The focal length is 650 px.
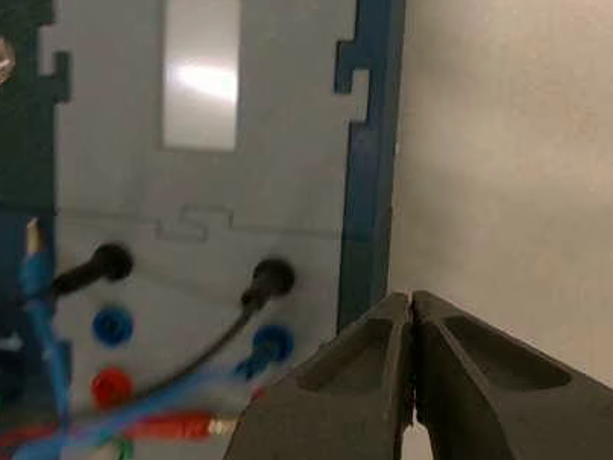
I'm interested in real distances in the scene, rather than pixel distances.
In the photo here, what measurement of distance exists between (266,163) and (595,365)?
17.9cm

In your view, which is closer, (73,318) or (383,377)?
(383,377)

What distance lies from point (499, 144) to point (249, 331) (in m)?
0.134

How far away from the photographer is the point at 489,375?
9.2 cm

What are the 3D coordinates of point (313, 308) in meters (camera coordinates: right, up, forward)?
(0.003, -0.026, 0.212)

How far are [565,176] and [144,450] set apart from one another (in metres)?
0.198

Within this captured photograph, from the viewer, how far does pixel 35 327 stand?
0.767 feet

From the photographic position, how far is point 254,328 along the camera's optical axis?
0.219 metres

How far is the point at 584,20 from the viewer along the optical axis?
0.255m

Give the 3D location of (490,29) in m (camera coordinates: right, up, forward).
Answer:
(0.078, 0.085, 0.263)

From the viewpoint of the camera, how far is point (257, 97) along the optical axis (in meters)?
0.204

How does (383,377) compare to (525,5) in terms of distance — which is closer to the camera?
(383,377)

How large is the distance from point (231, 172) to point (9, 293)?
9.1cm

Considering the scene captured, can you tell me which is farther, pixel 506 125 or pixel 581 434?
pixel 506 125

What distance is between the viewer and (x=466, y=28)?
265 millimetres

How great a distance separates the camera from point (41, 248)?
0.228 meters

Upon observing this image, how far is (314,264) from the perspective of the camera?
0.209 metres

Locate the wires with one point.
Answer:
(131,422)
